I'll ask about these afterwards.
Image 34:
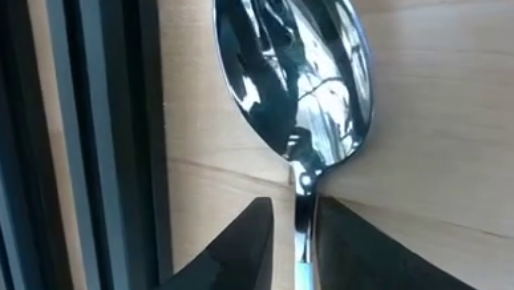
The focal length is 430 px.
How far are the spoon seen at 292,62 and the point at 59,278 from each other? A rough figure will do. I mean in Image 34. I'd say 13 cm.
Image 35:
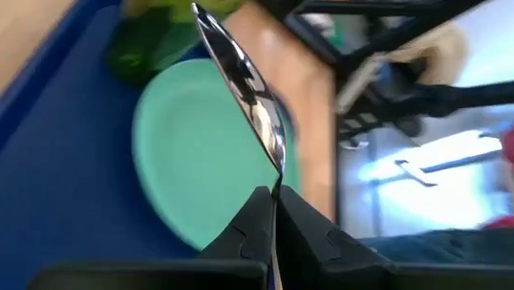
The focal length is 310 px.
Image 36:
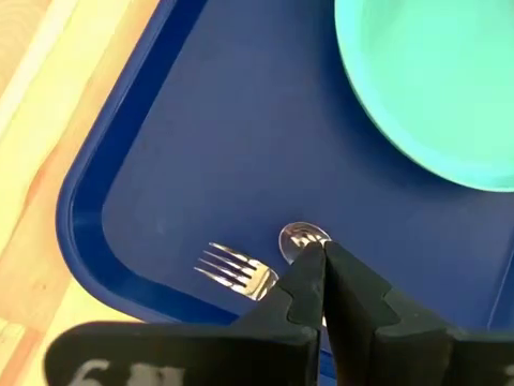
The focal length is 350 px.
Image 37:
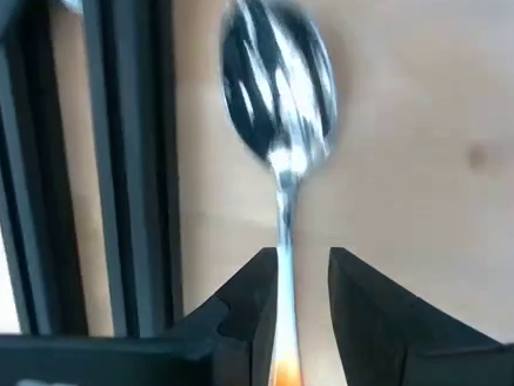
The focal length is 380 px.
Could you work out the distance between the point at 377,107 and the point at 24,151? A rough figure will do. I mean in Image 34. My estimate is 12 cm.
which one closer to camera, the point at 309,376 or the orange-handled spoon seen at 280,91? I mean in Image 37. The orange-handled spoon seen at 280,91 is closer to the camera.
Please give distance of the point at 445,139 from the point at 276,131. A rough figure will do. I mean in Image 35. Estimated: 310 cm.
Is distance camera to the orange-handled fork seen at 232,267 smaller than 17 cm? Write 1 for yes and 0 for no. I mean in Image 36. 0
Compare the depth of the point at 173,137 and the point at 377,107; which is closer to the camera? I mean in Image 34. It's the point at 377,107.
